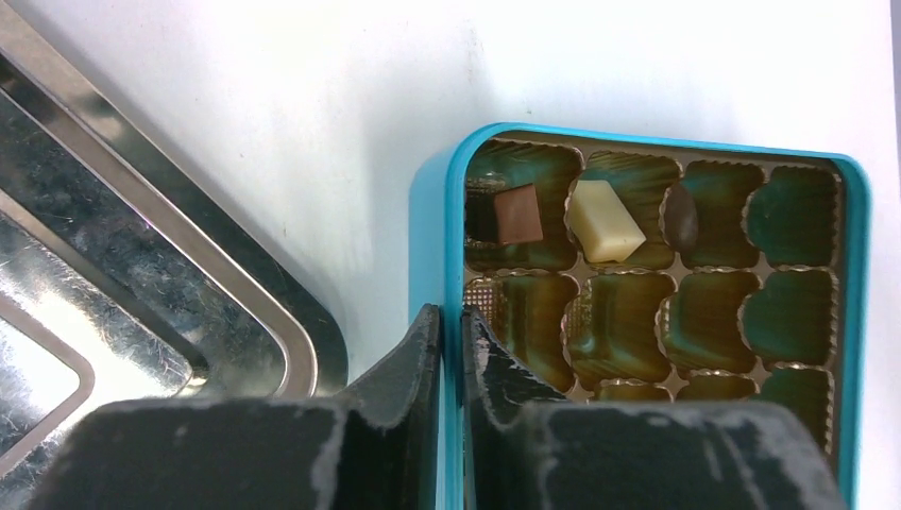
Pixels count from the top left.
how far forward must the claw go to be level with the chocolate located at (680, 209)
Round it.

Approx. 2 in.

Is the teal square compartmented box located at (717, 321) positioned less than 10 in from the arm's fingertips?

Yes.

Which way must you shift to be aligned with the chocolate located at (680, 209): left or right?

Right.

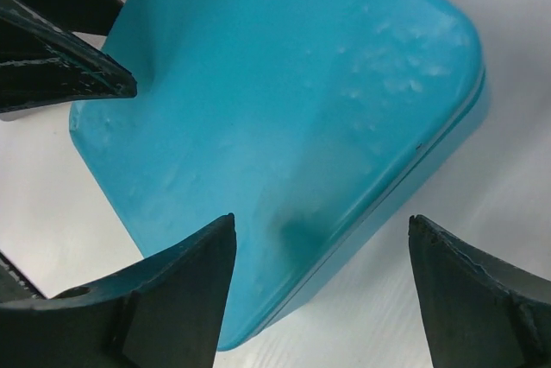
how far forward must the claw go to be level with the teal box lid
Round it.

Approx. 2 in.

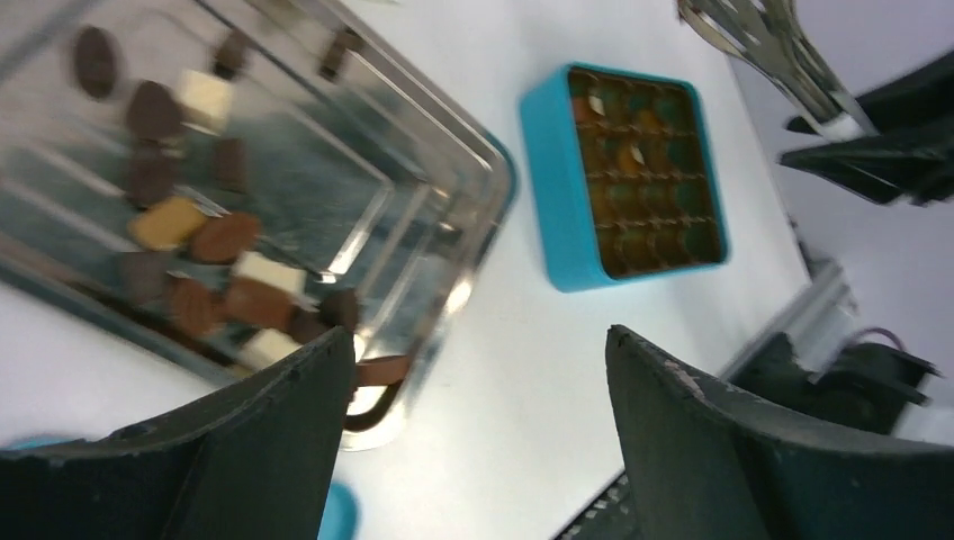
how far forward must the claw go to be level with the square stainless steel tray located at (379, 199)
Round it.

Approx. 7 in.

